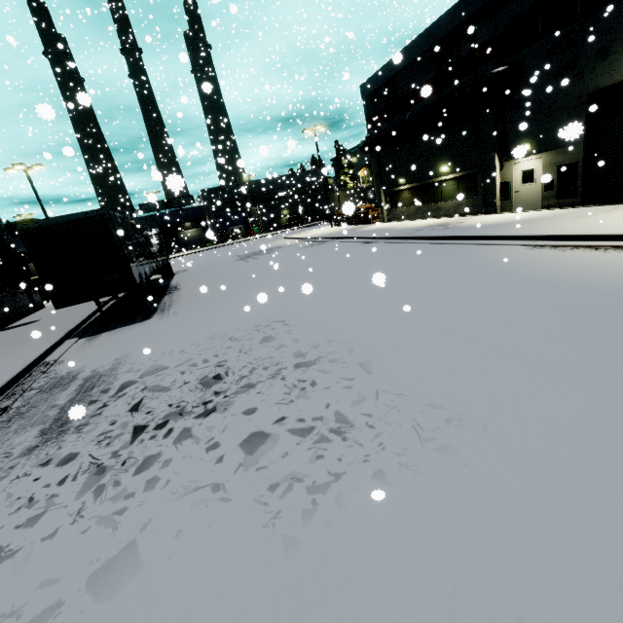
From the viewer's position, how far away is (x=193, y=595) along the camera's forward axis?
92.8 inches

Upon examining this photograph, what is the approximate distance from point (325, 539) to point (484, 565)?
1.16 m

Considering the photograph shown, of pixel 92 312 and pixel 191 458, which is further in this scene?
pixel 92 312

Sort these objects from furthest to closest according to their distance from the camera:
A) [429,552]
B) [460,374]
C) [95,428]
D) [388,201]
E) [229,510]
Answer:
[388,201] > [95,428] > [460,374] > [229,510] > [429,552]

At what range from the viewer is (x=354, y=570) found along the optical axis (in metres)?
2.29

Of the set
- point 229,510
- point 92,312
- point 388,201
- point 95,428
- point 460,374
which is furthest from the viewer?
point 388,201

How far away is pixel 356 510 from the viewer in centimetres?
273

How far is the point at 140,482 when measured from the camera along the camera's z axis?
3.62m

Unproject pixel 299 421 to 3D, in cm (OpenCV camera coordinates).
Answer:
(-16, 143, 408)

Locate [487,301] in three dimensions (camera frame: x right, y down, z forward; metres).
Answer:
(3.70, -0.22, 6.56)

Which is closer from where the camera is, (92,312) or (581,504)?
(581,504)

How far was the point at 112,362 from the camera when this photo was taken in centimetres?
785

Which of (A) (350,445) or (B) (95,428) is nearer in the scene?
(A) (350,445)

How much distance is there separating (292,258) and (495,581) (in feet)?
59.7

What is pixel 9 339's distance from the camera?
1226 centimetres

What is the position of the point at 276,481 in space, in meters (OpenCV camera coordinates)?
(-0.36, 1.76, 3.23)

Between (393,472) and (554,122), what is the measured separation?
18407 millimetres

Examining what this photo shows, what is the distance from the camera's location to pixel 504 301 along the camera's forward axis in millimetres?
6375

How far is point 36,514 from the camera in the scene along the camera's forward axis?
11.4 feet

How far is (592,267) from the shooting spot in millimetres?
7168

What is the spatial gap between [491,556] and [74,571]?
11.3 feet

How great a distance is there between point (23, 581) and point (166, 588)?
1.45 m

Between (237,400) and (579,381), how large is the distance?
454 centimetres
